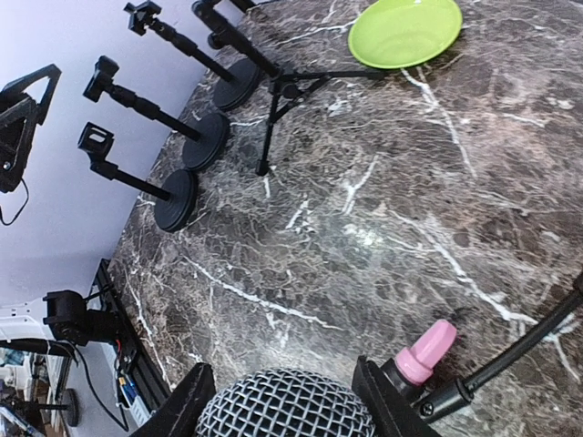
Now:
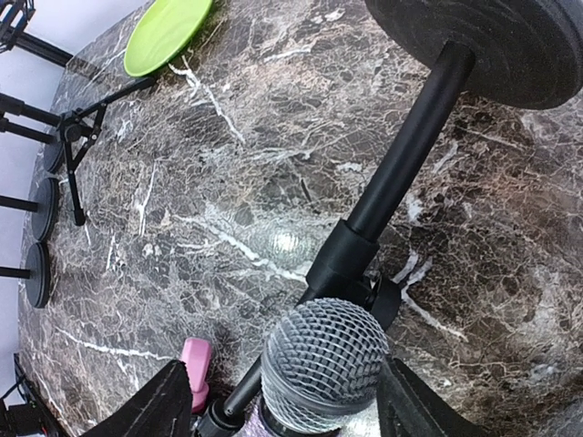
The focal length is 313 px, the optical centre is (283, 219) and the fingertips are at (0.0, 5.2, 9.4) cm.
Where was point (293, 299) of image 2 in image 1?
[481, 317]
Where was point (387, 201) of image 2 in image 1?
out of view
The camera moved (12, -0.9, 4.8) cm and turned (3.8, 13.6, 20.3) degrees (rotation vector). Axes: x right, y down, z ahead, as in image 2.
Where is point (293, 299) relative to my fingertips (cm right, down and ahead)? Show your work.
Match in image 1: (481, 317)
Lens distortion: too large to triangulate
Depth ≈ 19.0 cm
Right of the camera ≈ 0.7 cm
Down from the camera ≈ 5.0 cm
Offset = (right, down, depth) − fingertips = (0.7, 5.0, 19.0) − (0.0, 5.2, 9.4) = (0.7, -0.2, 9.6) cm
Between the fingers? no
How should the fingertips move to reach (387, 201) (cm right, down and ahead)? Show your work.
Match in image 1: out of view, so can't triangulate
Depth ≈ 12.2 cm
Right of the camera = (x − centre x) × depth / focal length = (387 − 283) × 12.2 / 313 = 4.1 cm
Down from the camera = (y − centre y) × depth / focal length = (201 − 219) × 12.2 / 313 = -0.7 cm
Offset = (right, down, depth) − fingertips = (4.1, -0.7, 12.2) − (0.0, 5.2, 9.4) = (4.1, -5.9, 2.8) cm
Between the fingers? no
